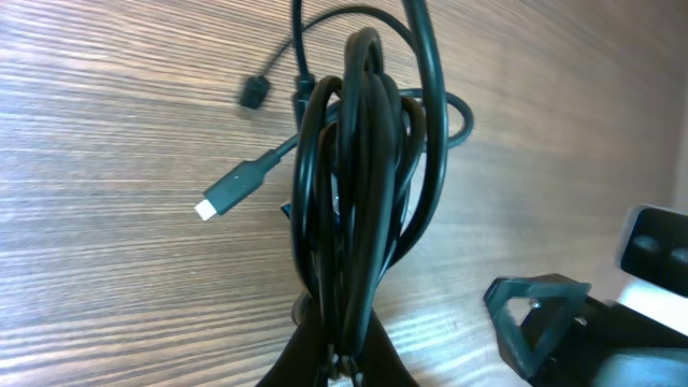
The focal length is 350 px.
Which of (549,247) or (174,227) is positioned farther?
(549,247)

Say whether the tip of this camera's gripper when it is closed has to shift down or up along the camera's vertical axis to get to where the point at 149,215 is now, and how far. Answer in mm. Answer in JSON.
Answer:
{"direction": "up", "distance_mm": 22}

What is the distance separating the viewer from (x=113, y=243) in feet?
0.616

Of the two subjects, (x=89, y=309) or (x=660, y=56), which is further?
(x=660, y=56)

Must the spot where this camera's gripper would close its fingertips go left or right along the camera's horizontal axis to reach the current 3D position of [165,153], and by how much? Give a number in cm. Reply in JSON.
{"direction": "left", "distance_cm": 10.1}

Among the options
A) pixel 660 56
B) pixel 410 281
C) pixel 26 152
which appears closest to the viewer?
pixel 26 152

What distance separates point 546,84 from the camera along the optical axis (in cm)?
39.5

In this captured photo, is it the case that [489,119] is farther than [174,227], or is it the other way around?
[489,119]

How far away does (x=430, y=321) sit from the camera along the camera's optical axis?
1.081 feet

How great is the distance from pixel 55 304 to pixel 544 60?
478 mm

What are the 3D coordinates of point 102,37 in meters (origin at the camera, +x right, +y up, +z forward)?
(-0.124, 0.081, 0.177)

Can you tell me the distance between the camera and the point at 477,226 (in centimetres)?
35.3

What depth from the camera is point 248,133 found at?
0.726 ft

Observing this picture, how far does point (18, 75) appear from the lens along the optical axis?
6.37 inches

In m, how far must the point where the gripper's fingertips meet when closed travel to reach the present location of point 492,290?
0.110

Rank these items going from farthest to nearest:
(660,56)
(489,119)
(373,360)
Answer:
1. (660,56)
2. (489,119)
3. (373,360)

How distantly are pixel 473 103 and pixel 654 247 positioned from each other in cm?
18.8

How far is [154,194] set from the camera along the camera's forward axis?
7.73 inches

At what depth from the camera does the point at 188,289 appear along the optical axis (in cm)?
21.1

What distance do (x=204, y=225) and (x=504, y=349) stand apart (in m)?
0.189

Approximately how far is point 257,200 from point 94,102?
0.102m

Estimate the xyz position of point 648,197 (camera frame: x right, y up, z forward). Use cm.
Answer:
(52.6, -0.5, 59.6)

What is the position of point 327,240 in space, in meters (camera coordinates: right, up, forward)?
(-0.004, -0.009, 0.071)

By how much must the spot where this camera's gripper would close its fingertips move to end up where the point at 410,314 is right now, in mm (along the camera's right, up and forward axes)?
(60, -74, 218)

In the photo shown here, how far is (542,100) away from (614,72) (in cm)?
18.8

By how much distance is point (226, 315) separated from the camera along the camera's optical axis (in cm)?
22.4

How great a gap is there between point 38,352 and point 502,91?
1.338 ft
